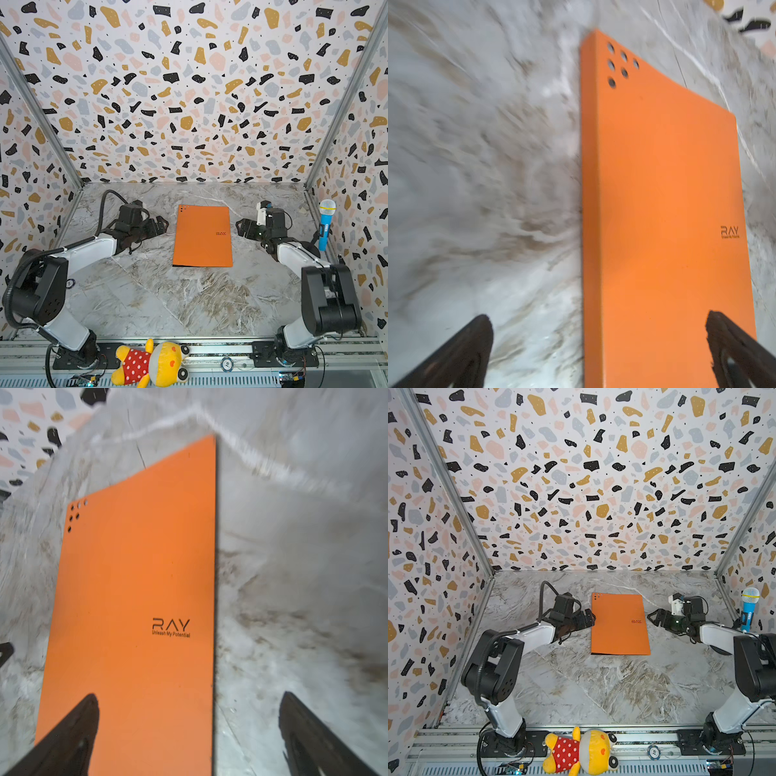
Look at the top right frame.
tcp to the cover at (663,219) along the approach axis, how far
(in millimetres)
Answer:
roughly 98 millimetres
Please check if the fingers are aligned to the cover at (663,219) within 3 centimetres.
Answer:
no
